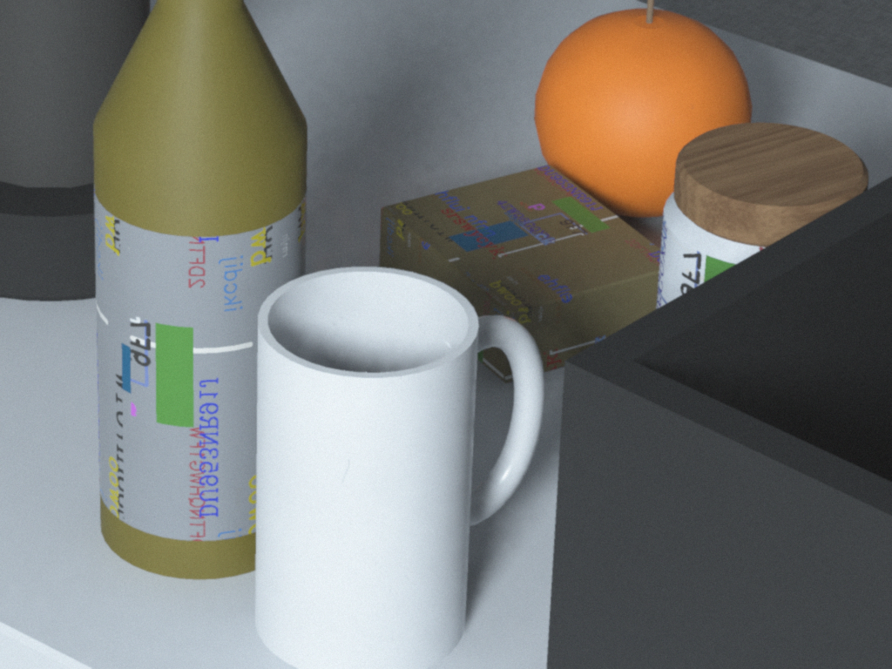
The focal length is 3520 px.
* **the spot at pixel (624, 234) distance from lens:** 127.1 cm.
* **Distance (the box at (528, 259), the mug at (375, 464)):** 22.7 cm.
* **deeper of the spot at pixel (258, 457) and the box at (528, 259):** The box at (528, 259).
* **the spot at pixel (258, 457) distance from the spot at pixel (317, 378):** 5.2 cm.
